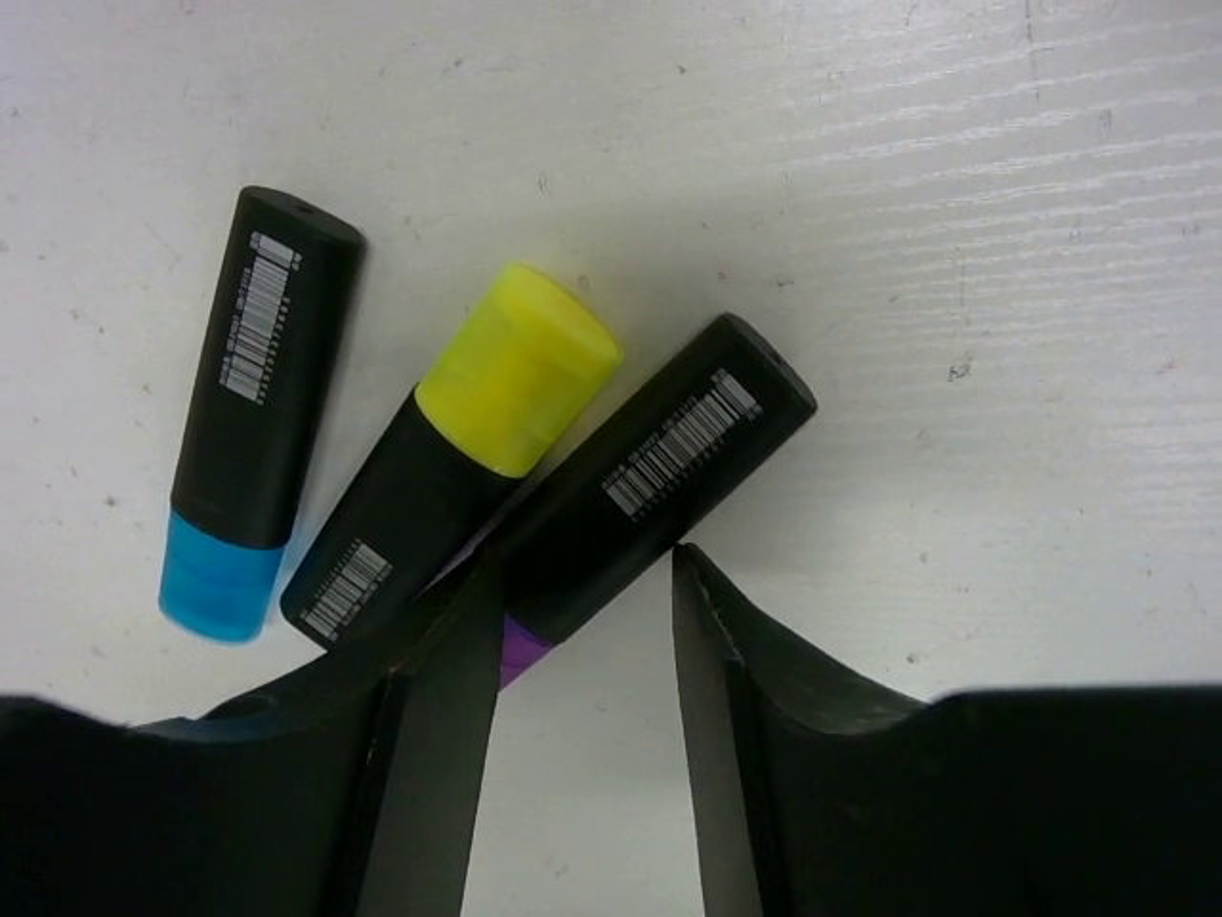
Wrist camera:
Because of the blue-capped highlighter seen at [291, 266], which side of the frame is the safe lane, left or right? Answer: right
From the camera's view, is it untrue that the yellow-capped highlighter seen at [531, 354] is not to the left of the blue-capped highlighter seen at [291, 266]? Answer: no
